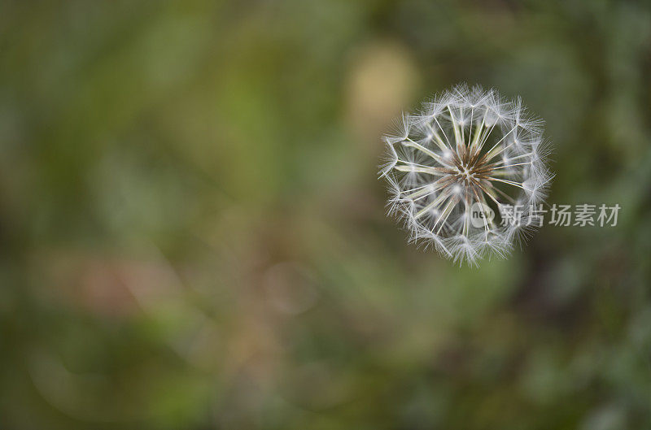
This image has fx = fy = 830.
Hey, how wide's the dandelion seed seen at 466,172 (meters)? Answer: 0.039
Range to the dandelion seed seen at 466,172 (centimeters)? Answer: 18.9
